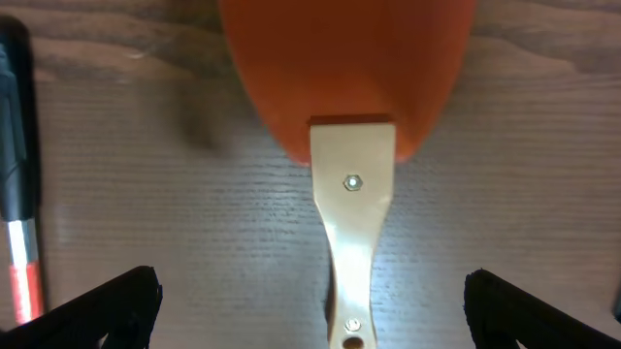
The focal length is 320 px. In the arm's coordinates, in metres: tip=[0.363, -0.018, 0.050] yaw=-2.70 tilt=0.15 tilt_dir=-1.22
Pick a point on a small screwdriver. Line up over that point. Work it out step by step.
Small screwdriver: at (20, 184)
Spot straight below the gripper: (309, 207)
Error right in the picture ≈ -0.130 m
Error up in the picture ≈ 0.014 m
Picture right, in the arm's axes = (cos(yaw), sin(yaw)) = (cos(-2.70), sin(-2.70)) = (-0.904, -0.427)
Picture up, in the arm's axes = (-sin(yaw), cos(yaw)) = (0.427, -0.904)
Move = error right × picture right + error up × picture up = -0.130 × (-0.904, -0.427) + 0.014 × (0.427, -0.904) = (0.123, 0.043) m
Goal = tip + move = (0.363, -0.018) + (0.123, 0.043) = (0.486, 0.025) m
Distance to move = √(0.123² + 0.043²) = 0.130 m
Lined up to begin with (within 0.02 m)? 0.130 ≥ 0.02, so no
